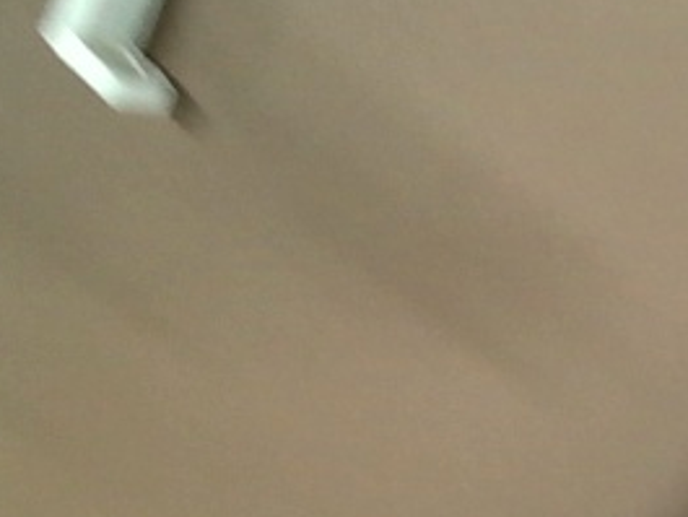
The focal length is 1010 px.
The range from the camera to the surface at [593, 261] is 27.6 centimeters.
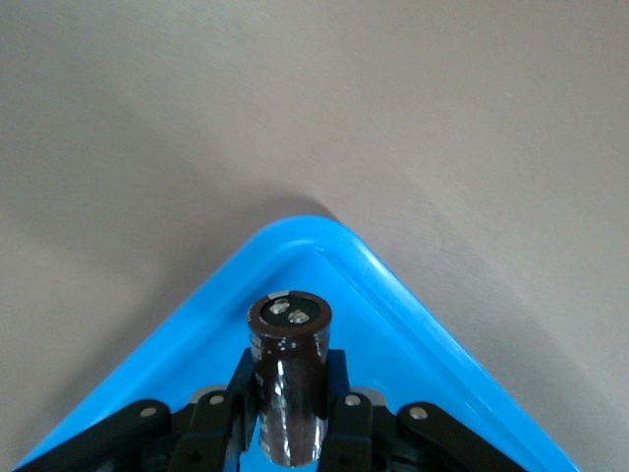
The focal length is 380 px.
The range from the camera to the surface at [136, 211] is 20.7 centimeters.
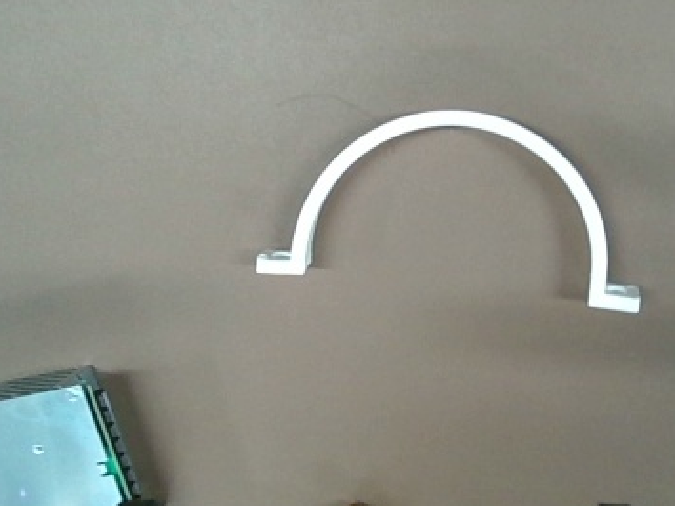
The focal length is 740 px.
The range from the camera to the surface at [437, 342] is 40.6 centimeters.
